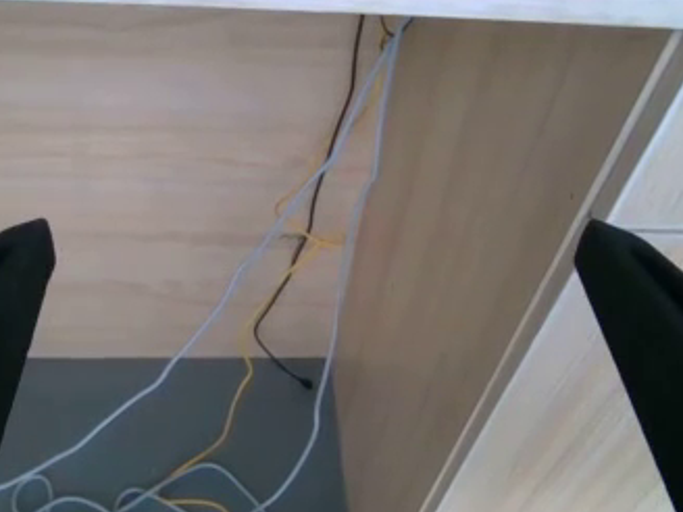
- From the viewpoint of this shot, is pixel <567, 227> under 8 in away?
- no
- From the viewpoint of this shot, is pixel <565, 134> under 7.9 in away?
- no
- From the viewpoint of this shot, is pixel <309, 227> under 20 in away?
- no
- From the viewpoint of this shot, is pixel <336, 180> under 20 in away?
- no
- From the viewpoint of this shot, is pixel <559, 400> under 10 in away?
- no
